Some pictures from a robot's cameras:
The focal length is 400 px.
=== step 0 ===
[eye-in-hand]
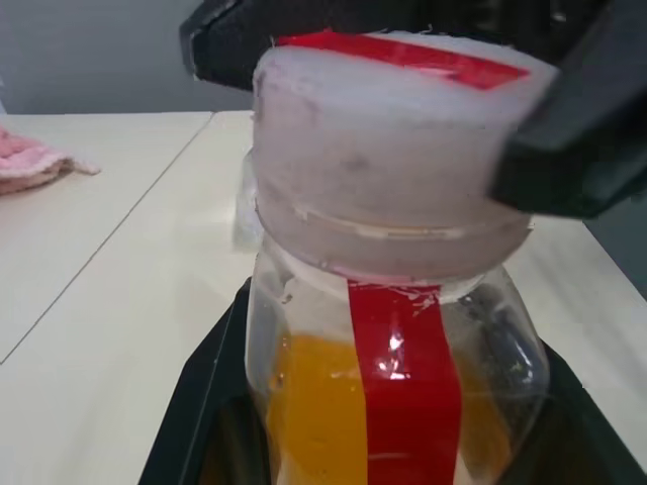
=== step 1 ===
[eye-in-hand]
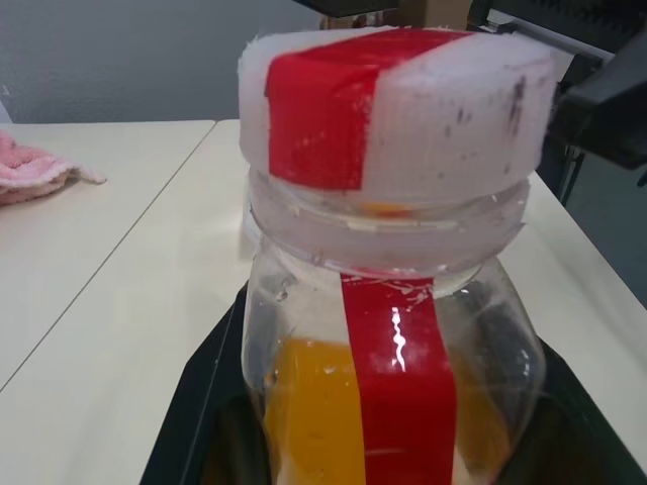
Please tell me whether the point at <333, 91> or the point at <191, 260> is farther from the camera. Comparing how far the point at <333, 91> and the point at <191, 260> are from the camera, the farther is the point at <191, 260>.
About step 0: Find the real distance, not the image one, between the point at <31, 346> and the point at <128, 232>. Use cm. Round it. From the point at <31, 346> to the point at <128, 232> it is 13 cm.
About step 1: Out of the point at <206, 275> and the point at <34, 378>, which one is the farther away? Between the point at <206, 275> and the point at <34, 378>, the one lying at greater depth is the point at <206, 275>.
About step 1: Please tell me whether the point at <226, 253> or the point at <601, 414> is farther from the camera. Of the point at <226, 253> and the point at <601, 414>, the one farther from the camera is the point at <226, 253>.
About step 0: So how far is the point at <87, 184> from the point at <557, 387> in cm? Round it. The actual distance between the point at <87, 184> and the point at <557, 387> is close to 52 cm.
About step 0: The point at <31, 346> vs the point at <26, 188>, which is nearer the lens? From the camera's viewpoint, the closer of the point at <31, 346> and the point at <26, 188> is the point at <31, 346>.
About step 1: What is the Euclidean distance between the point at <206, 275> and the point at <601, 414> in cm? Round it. The estimated distance from the point at <601, 414> to the point at <206, 275> is 31 cm.
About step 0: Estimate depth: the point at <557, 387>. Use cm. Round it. From where the picture was taken, the point at <557, 387> is about 6 cm away.
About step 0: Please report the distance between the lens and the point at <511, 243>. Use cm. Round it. The distance from the camera to the point at <511, 243> comes out to 7 cm.
